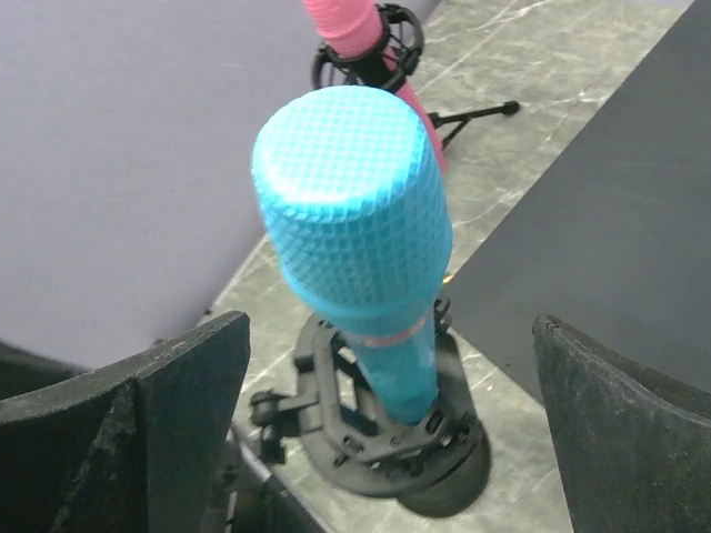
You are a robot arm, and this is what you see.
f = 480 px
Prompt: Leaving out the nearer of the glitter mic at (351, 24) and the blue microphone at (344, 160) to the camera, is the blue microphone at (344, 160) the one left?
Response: no

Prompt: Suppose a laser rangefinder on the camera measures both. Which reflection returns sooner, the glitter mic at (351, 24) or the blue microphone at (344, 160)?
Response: the blue microphone

